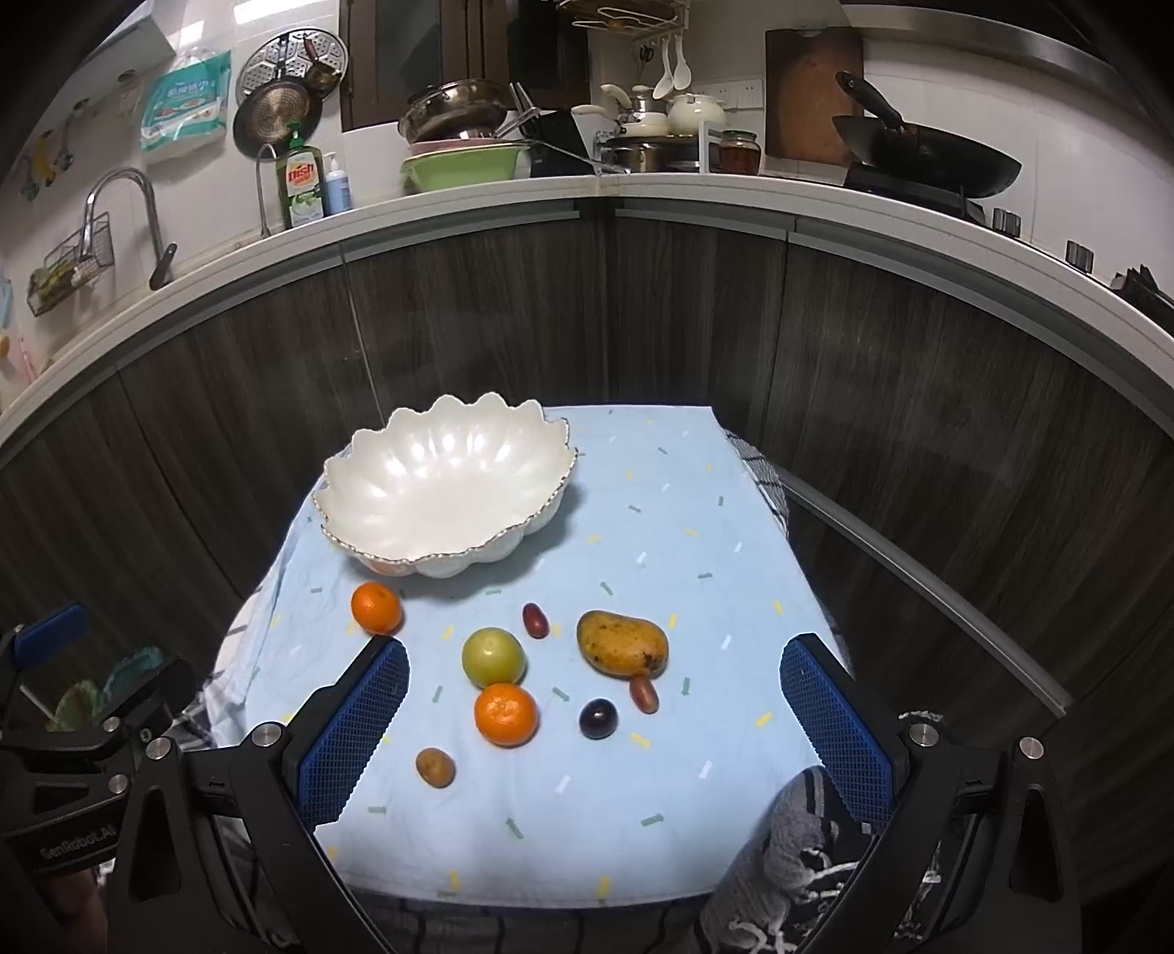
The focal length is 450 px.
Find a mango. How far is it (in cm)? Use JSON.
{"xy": [625, 647], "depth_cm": 31.4}
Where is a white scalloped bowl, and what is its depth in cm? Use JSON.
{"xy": [442, 492], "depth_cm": 50.7}
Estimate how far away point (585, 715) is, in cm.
28.9
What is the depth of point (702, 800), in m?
0.247
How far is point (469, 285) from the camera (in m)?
0.636
